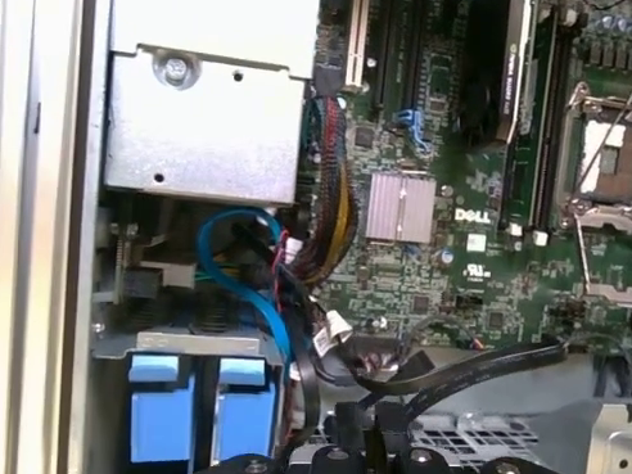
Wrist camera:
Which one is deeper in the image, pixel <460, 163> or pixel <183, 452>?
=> Pixel <460, 163> sits farther back.
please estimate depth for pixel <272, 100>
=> I'd say 17.6cm.
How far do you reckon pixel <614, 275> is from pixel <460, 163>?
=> Close to 15.0cm.
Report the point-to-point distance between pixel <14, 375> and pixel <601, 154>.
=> That's roughly 42.3cm.
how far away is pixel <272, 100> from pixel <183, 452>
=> Somewhere around 13.2cm.
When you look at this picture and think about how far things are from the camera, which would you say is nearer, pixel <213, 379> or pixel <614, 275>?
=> Pixel <213, 379>, by the look of it.
